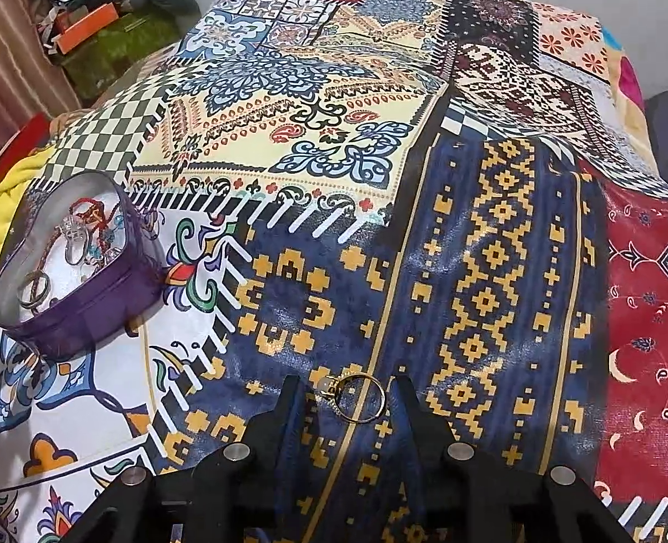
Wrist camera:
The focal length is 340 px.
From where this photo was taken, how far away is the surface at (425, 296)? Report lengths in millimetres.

Its depth is about 123 mm.

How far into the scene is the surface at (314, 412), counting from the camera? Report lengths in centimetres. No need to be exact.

Somewhere near 11 cm.

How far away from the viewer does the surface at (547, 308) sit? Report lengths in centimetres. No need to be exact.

The depth is 11 cm.

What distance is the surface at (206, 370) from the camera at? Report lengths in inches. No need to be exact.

It's 5 in away.

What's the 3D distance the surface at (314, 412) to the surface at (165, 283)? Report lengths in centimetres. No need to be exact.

Close to 9 cm.

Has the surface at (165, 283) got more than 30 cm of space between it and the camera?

No.

